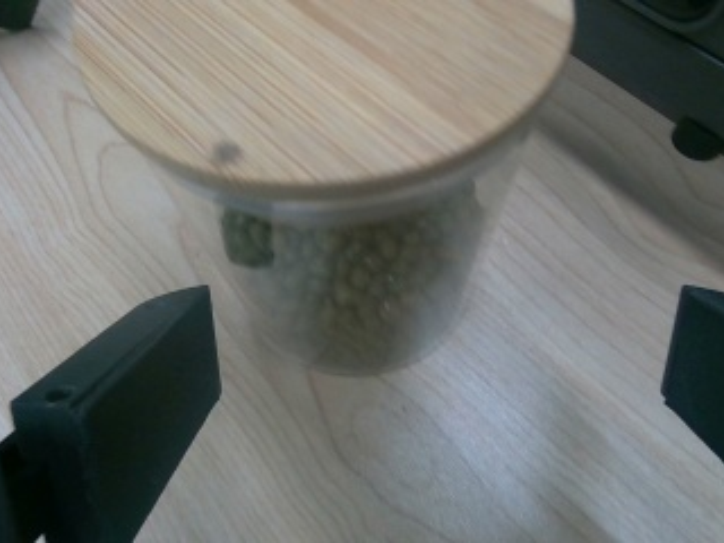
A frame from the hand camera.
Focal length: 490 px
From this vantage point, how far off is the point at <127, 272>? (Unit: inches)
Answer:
Roughly 5.8 inches
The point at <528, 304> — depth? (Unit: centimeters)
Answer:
Roughly 13.1 centimeters
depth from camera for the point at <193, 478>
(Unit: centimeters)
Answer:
Roughly 12.0 centimeters
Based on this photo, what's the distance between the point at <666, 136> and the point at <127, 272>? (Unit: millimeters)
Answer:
Roughly 172 millimeters
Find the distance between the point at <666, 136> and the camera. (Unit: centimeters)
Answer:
Roughly 15.2 centimeters
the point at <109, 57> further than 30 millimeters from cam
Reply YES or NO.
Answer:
YES
